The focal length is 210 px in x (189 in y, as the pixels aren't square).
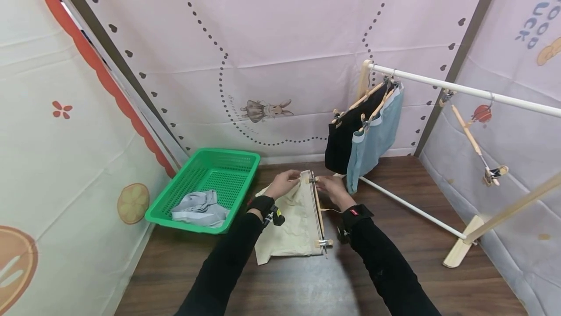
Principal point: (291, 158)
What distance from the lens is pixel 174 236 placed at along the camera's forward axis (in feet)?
2.353

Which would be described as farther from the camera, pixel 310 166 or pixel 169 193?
pixel 310 166

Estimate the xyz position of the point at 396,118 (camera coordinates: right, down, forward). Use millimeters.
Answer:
(332, -140, 675)

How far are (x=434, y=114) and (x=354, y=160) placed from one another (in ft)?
1.458

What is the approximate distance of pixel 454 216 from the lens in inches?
25.69

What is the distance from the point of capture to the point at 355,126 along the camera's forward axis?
1.904 ft

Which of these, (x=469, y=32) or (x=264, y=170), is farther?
(x=264, y=170)

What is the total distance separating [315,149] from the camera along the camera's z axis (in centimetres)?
85.8

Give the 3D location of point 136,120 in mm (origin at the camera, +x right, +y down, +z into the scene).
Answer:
(-485, -132, 665)

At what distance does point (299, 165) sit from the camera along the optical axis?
90.0 centimetres

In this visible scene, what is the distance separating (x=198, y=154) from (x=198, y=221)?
0.982 feet

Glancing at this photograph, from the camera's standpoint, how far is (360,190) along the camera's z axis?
753 millimetres

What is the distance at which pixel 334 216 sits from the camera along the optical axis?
682 millimetres

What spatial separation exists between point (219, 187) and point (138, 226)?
0.274 metres

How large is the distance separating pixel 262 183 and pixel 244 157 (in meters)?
0.132

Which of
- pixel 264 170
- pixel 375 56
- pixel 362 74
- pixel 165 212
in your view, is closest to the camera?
pixel 362 74

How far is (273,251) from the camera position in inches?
24.09

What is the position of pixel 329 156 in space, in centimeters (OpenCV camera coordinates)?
(10.8, -0.6, 61.1)

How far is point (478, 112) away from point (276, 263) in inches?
28.25

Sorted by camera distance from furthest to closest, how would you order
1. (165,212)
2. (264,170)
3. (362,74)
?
(264,170) > (165,212) > (362,74)

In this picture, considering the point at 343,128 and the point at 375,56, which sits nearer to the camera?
the point at 343,128

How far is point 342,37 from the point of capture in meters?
0.581

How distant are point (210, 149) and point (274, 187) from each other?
395mm
